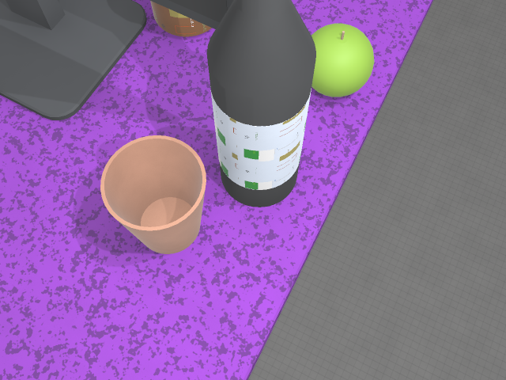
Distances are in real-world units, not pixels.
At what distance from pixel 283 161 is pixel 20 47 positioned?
335 mm

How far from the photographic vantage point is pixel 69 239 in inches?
21.21

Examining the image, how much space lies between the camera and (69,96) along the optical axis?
59.4 cm

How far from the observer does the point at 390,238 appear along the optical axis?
1518 millimetres

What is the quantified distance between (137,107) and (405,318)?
105.2 cm

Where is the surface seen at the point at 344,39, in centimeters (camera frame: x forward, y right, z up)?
(55.2, 8.8, 14.5)

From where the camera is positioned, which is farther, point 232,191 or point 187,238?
point 232,191

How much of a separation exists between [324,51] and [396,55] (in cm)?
11.7

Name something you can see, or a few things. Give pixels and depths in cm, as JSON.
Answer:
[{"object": "cup", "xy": [156, 191], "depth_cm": 54.1}]

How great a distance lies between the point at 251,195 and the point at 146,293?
0.129 m

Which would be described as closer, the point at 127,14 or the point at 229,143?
the point at 229,143

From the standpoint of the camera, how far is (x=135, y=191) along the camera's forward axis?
0.517 meters

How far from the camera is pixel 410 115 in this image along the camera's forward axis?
167.6 cm

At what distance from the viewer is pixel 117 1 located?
2.121 ft

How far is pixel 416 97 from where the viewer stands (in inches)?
67.03

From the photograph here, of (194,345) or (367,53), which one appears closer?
(194,345)

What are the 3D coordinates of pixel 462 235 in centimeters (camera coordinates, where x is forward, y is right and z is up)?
(152.2, 55.6, -12.0)

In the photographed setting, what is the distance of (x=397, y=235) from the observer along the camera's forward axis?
4.994 feet
